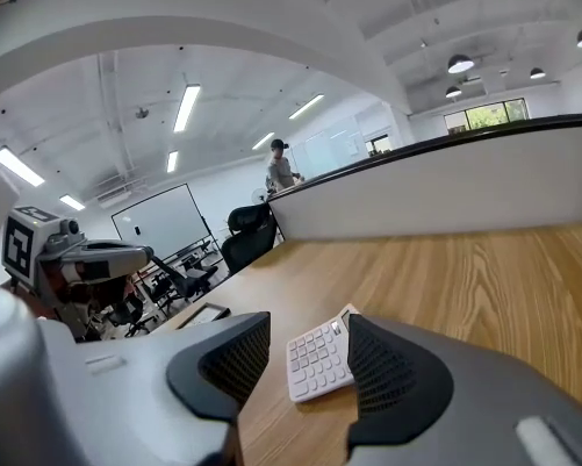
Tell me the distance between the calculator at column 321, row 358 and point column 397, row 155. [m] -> about 0.538 m
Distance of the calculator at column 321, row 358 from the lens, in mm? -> about 236 mm
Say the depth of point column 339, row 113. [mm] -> about 4491 mm
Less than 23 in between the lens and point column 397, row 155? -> yep
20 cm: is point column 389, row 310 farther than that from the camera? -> yep
